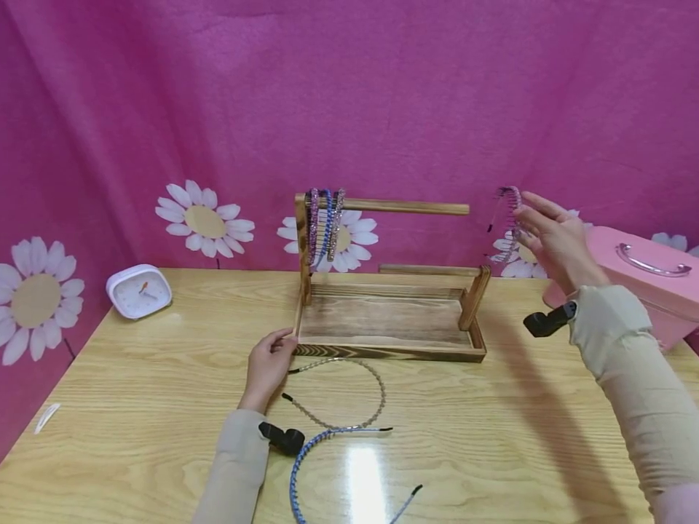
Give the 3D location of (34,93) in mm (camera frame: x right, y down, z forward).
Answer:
(-404, -240, 445)

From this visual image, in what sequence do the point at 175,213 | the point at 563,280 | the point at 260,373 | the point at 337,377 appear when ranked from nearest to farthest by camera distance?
the point at 563,280 → the point at 260,373 → the point at 337,377 → the point at 175,213

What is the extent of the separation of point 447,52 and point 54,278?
622 mm

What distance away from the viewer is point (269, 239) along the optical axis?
0.674m

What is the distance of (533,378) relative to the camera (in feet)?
1.854

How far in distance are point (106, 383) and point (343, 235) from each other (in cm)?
46.1

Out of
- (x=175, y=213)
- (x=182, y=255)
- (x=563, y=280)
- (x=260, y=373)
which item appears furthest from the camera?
(x=182, y=255)

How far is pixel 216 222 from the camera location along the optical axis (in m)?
0.644

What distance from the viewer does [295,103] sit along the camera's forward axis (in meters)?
0.511

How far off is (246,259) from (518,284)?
1.757 feet

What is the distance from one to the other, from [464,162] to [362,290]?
11.49 inches

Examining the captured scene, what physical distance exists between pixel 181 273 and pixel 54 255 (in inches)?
10.11

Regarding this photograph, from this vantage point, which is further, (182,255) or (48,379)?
(182,255)

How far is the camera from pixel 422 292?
67.7 cm

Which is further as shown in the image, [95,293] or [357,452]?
[95,293]

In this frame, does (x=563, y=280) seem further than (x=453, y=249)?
No

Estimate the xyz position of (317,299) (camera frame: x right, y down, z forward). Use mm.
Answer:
(-61, 77, 682)

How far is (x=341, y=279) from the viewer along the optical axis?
712 millimetres

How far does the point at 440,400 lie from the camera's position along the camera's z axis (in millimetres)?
533

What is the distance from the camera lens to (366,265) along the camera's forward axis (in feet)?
2.385

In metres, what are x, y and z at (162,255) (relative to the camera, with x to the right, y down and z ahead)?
(-0.374, -0.015, 0.709)

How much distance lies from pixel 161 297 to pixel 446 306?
51.7cm

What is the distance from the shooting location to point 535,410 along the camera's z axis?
0.523 meters
